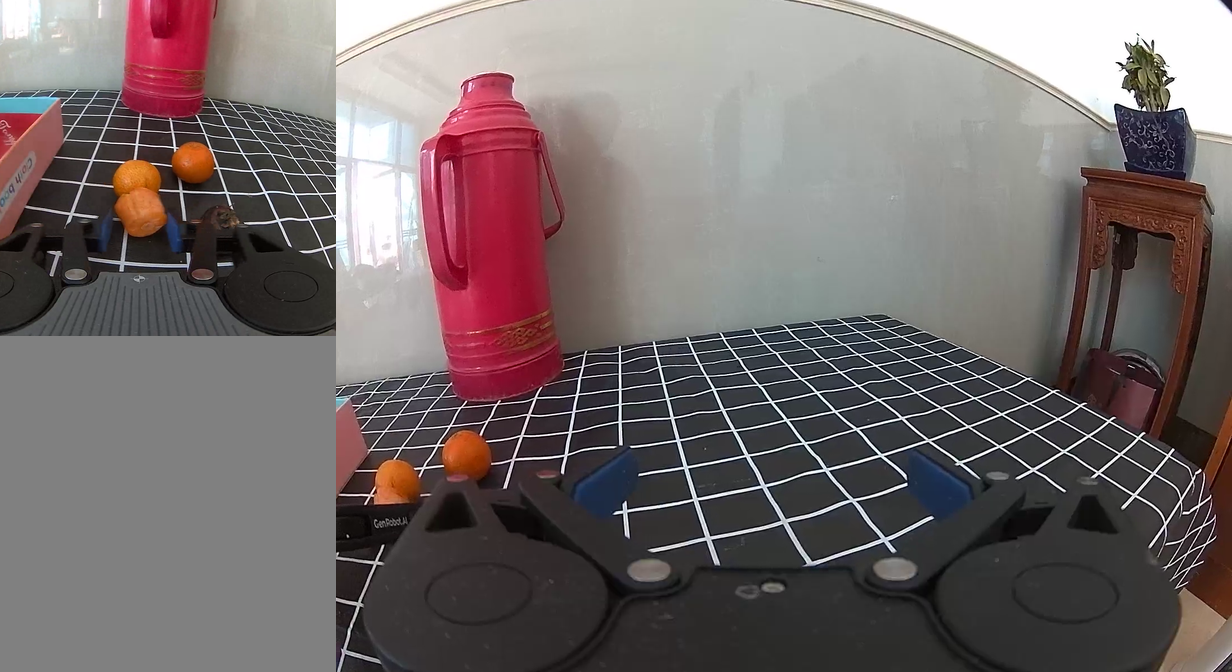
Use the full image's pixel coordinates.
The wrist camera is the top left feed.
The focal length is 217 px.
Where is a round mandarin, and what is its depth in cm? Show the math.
Location: (137, 177)
Opposite edges: (112, 179), (160, 174)
Size in pixels = √((160 − 112)² + (179 − 174)²) = 48 px
Actual size ≈ 3.7 cm
Distance from the camera = focal length × actual size / size in pixels = 217 × 3.7 / 48 = 16.7 cm
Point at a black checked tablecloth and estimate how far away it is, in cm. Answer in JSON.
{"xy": [269, 169], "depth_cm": 23.0}
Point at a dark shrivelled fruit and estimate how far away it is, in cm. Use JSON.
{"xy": [222, 215], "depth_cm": 13.5}
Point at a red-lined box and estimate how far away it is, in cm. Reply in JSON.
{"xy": [24, 162], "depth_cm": 15.9}
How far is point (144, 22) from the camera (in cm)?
26.2
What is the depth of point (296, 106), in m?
0.439
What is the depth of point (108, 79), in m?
0.443
